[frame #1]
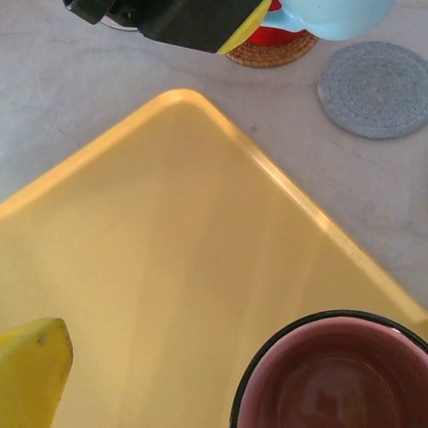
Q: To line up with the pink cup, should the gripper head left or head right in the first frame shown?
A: right
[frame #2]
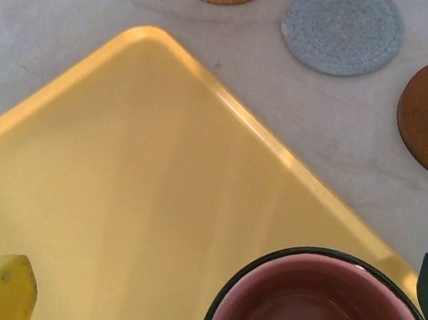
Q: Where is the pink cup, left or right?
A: right
